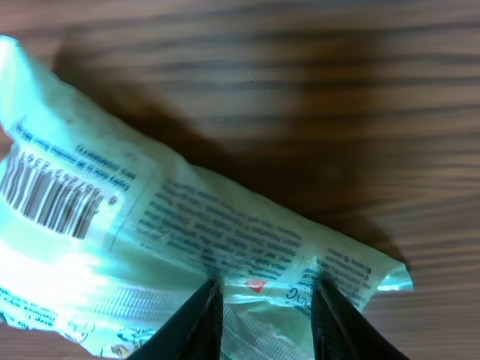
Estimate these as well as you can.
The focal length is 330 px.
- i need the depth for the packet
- It's roughly 3.3 inches from the lens.
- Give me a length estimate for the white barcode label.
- About 0.9 inches.
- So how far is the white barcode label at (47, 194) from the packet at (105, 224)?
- I get 0.6 inches.
